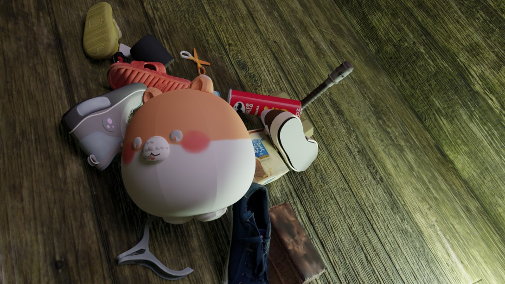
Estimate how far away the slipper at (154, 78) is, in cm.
108.8
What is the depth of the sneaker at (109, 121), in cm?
94.4
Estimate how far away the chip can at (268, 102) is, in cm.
131.1
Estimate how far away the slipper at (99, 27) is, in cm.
111.4
